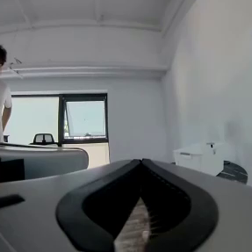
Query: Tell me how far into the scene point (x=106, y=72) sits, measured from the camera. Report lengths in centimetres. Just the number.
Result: 201.2
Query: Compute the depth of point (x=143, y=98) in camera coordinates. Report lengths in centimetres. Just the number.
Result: 232.6
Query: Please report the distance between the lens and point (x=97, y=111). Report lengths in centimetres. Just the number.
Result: 252.3
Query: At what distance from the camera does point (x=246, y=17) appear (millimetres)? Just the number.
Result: 512
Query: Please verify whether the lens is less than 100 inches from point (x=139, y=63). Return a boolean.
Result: true
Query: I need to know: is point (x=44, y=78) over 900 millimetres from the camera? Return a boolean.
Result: true
